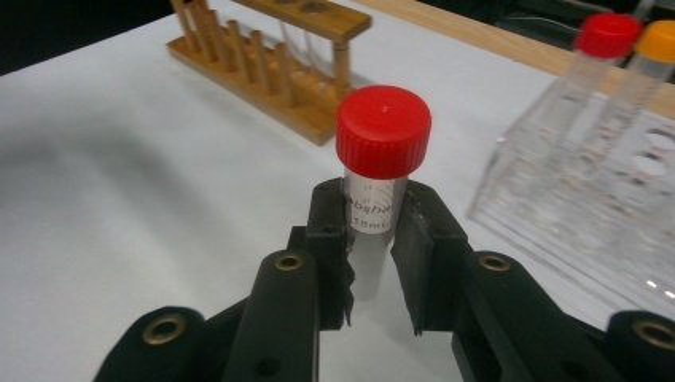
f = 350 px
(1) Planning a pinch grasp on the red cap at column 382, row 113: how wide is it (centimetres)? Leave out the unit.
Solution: 2.0
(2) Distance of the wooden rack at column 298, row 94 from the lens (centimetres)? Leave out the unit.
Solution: 31.5
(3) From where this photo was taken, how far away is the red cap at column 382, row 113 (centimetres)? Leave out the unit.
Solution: 7.7
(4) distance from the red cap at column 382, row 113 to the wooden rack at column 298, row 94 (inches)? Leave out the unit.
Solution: 9.9
